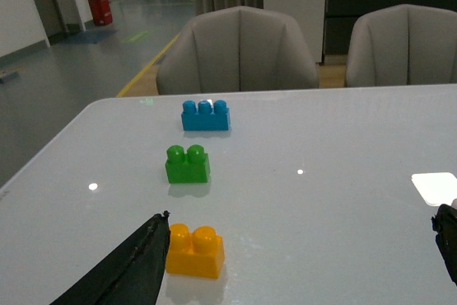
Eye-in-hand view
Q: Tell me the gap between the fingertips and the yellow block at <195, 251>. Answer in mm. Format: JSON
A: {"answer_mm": 295}
